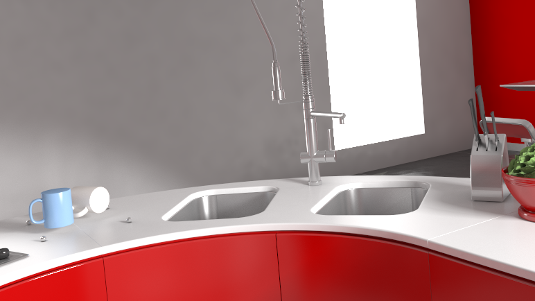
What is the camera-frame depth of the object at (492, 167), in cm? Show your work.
Edges: (489, 134), (491, 201)
Actual size across the line of sight ≈ 19.6 cm
Size in the image = √((491 - 489)² + (201 - 134)²) = 67 px
Focal length ≈ 610 px
Distance from the camera = focal length · actual size / size in the image = 610 · 19.6 / 67 = 178.4 cm
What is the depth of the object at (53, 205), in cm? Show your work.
Edges: (28, 208), (72, 208)
Actual size across the line of sight ≈ 12.7 cm
Size in the image = 72 - 28 = 44 px
Distance from the camera = focal length · actual size / size in the image = 610 · 12.7 / 44 = 176.1 cm
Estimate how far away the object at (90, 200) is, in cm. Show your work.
Edges: (72, 201), (109, 201)
Actual size across the line of sight ≈ 11.5 cm
Size in the image = 109 - 72 = 37 px
Distance from the camera = focal length · actual size / size in the image = 610 · 11.5 / 37 = 189.6 cm
